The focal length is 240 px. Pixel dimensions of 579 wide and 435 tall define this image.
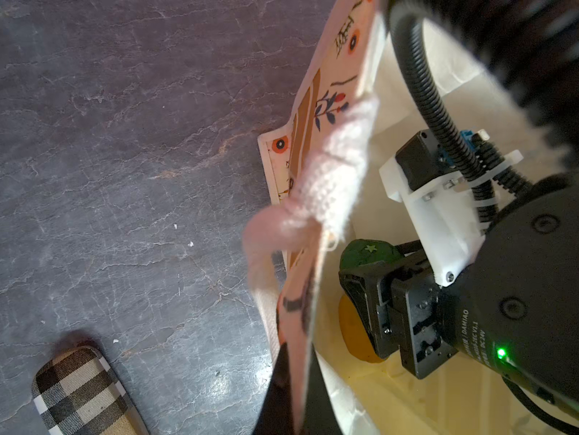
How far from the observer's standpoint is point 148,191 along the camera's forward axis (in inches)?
12.56

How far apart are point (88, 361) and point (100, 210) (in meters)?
0.16

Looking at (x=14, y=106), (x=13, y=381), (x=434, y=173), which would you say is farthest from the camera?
(x=14, y=106)

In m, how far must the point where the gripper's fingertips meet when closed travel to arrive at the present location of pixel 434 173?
0.13

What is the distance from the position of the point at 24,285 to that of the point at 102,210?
11.5 centimetres

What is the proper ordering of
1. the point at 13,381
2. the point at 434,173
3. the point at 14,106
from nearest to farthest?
the point at 434,173
the point at 13,381
the point at 14,106

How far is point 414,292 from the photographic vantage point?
0.15 m

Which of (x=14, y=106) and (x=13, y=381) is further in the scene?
(x=14, y=106)

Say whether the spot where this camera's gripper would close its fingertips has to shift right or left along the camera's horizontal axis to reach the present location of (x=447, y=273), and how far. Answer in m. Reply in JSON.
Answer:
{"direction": "right", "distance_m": 0.098}

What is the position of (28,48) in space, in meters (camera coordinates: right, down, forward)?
(-0.331, -0.201, 0.315)

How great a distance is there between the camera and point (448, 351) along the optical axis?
0.17 m

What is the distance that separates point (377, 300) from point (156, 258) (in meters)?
0.27

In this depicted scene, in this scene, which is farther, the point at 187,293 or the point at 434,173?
the point at 187,293

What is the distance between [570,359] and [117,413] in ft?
1.22

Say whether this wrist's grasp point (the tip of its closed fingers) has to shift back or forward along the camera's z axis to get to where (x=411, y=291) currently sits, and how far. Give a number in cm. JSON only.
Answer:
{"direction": "forward", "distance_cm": 5.8}

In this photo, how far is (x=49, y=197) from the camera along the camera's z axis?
0.30 meters

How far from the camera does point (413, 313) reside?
156 millimetres

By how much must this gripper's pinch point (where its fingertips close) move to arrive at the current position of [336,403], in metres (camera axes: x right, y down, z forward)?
(0.020, 0.029, 0.017)

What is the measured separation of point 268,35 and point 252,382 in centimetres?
44.9

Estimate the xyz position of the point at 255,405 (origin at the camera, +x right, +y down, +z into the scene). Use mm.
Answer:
(-43, 223, 314)

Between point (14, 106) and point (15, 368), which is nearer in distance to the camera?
point (15, 368)

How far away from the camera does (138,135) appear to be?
0.32m

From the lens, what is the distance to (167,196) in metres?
0.32

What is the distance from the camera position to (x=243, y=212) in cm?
33.2

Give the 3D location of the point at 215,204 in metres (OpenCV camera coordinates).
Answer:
(-0.099, -0.016, 0.328)

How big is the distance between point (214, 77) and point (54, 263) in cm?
29.6

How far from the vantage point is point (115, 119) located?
0.32m
